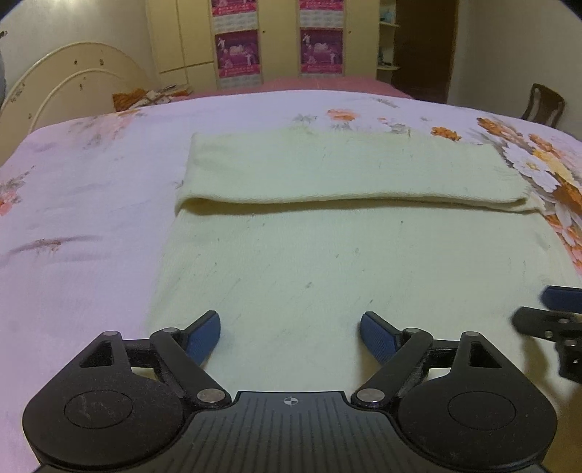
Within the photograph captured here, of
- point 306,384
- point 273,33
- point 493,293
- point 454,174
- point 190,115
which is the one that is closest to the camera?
point 306,384

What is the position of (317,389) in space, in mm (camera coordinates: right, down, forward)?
(12, 67, 120)

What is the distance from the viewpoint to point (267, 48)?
192.5 cm

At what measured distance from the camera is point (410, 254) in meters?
0.180

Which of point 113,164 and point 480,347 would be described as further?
point 113,164

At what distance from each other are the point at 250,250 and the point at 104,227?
0.150 m

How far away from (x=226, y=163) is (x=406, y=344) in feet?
0.756

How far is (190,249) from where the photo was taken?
7.29 inches

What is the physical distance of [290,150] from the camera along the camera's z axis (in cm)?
28.2

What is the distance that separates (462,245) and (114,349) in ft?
0.744

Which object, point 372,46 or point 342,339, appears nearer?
point 342,339

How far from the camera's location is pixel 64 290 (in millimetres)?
158

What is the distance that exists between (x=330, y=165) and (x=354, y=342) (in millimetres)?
182

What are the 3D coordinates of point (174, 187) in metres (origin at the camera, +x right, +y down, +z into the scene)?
(-0.116, -0.062, 0.245)

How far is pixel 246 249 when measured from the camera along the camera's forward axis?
0.607ft

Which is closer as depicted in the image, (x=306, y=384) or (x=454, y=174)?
(x=306, y=384)

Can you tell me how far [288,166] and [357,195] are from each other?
78 millimetres

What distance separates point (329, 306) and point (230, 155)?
0.634 feet

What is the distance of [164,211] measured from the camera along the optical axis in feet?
0.723

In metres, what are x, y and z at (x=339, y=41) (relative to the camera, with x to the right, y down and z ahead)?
(0.431, -1.906, 1.902)

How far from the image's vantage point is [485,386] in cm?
5.3

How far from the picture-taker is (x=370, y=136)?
31.9 cm

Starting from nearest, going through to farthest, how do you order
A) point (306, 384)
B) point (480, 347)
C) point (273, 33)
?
point (480, 347) < point (306, 384) < point (273, 33)
